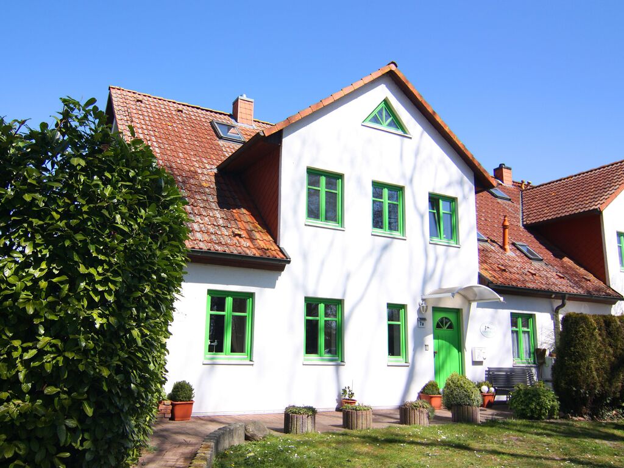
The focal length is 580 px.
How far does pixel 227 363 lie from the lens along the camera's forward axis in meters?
12.2

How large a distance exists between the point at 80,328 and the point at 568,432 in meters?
9.81

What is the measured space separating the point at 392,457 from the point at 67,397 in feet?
15.7

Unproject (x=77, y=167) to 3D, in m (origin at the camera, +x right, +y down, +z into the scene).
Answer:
(-2.32, -0.65, 5.68)

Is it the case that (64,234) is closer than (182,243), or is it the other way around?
(64,234)

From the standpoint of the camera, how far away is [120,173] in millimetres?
6102

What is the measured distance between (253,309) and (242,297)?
1.20 feet

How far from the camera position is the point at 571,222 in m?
21.1

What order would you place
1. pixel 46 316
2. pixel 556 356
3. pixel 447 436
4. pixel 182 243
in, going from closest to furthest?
pixel 46 316, pixel 182 243, pixel 447 436, pixel 556 356

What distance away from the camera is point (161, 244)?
6383 mm

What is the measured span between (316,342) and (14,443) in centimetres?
909

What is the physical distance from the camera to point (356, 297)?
1416 cm

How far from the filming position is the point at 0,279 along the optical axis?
199 inches

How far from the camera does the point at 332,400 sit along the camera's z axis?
1342 centimetres

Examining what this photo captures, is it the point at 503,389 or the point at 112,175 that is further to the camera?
the point at 503,389

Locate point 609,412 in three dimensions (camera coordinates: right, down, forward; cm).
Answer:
(710, 425, 1376)

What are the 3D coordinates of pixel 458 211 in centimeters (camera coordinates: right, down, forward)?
(420, -65, 1652)

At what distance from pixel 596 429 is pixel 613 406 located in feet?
7.45

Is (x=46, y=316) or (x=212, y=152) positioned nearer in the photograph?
(x=46, y=316)

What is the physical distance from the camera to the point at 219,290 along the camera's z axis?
40.9ft

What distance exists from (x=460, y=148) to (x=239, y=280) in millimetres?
7846

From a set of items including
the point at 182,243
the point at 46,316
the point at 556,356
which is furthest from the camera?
the point at 556,356

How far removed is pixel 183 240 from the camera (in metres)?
6.69
